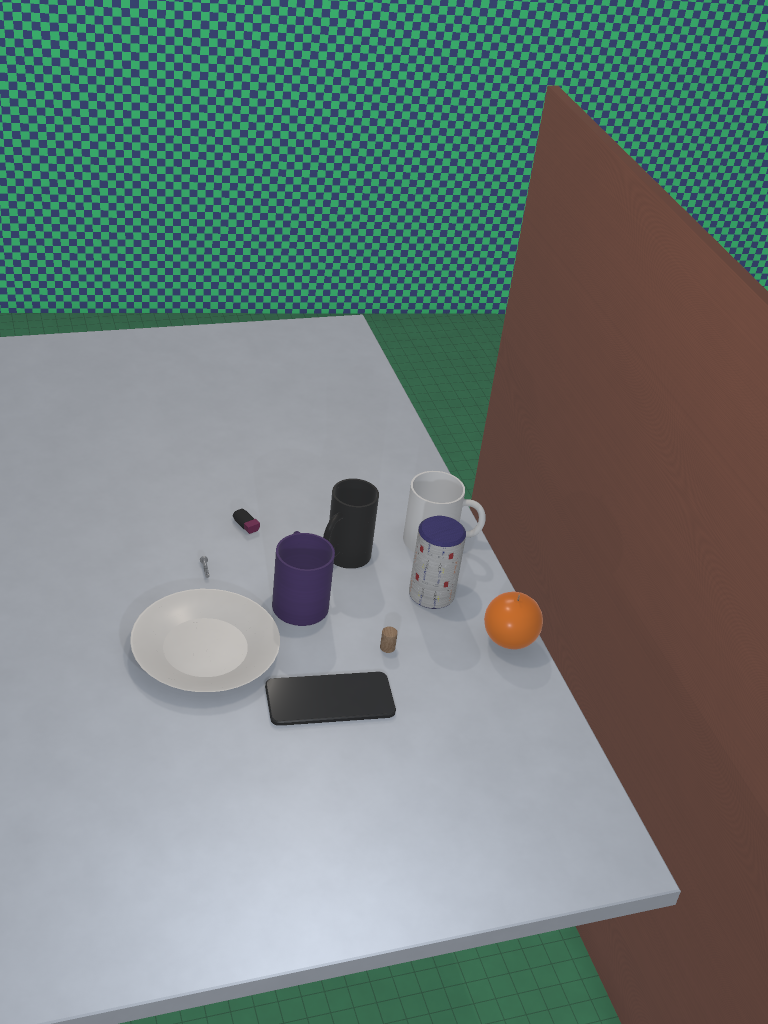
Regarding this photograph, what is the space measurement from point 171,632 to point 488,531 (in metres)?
1.17

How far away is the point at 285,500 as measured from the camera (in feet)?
6.64

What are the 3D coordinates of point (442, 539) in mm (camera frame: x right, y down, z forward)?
(79, 37, 1796)

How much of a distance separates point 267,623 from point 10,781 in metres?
0.40

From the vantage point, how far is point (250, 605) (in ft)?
5.93

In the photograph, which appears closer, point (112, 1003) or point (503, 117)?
point (112, 1003)

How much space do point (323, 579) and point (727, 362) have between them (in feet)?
2.12

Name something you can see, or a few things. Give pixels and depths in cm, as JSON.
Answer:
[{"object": "cylinder", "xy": [388, 639], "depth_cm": 177.0}]

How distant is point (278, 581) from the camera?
178.4 cm

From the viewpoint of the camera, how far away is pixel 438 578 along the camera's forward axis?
5.991ft

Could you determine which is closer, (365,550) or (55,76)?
(365,550)

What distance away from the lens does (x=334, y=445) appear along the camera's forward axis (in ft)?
7.06

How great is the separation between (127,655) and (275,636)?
0.20m

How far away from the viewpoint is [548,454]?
8.134 ft

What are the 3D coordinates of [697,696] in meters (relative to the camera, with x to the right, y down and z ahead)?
(0.484, 0.285, 2.044)

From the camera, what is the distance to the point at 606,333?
2207 mm

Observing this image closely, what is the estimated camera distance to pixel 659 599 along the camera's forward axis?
6.980 ft

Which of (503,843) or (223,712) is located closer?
(503,843)
